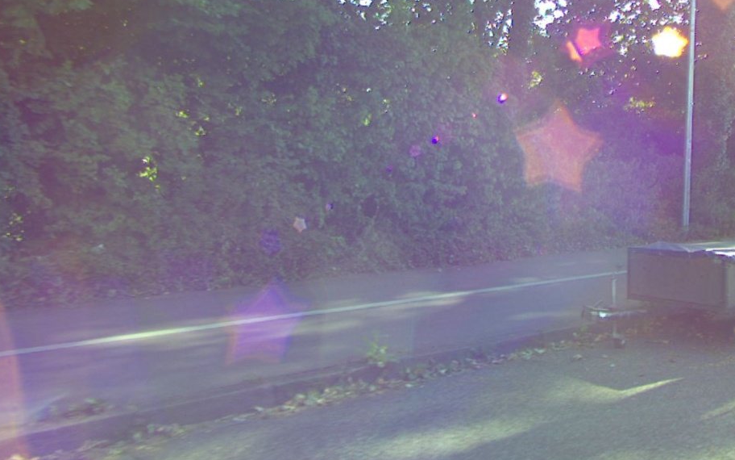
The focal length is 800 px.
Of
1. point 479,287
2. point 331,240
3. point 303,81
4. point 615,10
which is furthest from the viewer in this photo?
point 615,10

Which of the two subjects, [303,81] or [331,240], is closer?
[331,240]

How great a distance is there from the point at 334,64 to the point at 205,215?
3335mm

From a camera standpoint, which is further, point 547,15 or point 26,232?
point 547,15

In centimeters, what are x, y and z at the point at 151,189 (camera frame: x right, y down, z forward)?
(-251, -46, 925)

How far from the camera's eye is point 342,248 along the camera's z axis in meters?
10.5

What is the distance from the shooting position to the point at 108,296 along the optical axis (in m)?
8.11

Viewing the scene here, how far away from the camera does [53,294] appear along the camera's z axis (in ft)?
25.4

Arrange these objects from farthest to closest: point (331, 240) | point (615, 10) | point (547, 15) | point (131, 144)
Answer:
point (615, 10) → point (547, 15) → point (331, 240) → point (131, 144)

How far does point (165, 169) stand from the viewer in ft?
30.8

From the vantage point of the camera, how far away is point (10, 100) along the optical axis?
8.52 meters

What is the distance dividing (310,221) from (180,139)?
6.87ft

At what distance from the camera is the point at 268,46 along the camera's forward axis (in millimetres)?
10028

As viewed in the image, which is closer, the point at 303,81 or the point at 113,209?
the point at 113,209

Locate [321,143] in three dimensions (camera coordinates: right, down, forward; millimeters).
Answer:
(-597, -1088, 10360)

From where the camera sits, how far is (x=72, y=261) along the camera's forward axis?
8000 mm

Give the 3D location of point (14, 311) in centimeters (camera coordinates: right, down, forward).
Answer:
(-319, 70, 726)

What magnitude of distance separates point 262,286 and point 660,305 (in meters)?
4.34

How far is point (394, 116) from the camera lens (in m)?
11.2

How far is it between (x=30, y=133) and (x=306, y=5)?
3.45 meters

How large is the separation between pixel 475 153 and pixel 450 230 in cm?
137

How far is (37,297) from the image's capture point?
763 centimetres

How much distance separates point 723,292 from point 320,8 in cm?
536
